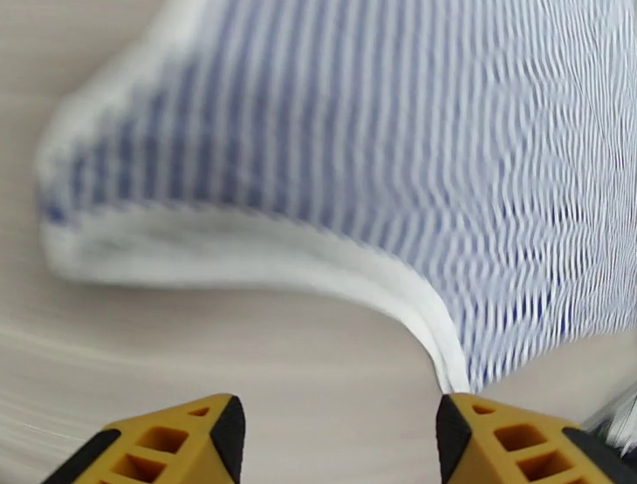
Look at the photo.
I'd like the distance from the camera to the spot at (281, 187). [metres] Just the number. 0.138
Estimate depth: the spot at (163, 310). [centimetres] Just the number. 12.7
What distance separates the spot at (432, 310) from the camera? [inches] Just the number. 7.0
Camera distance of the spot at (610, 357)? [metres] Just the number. 0.326
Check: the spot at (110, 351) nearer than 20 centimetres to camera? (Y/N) Y
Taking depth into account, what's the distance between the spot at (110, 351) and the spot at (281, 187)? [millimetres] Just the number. 94
